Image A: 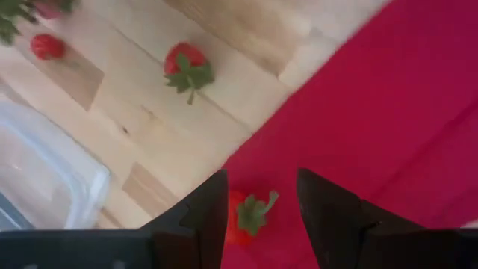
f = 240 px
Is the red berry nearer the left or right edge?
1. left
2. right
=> 1
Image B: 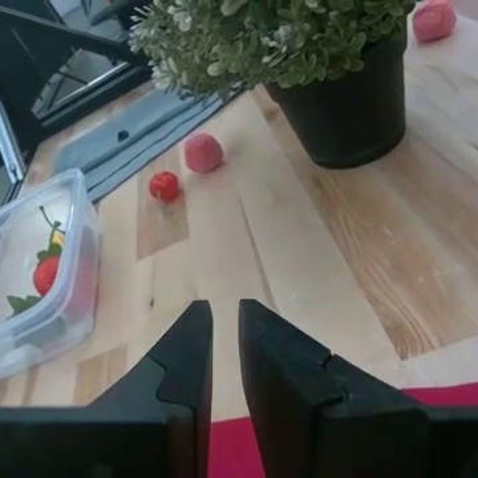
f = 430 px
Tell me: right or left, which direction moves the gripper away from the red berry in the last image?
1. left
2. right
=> 2
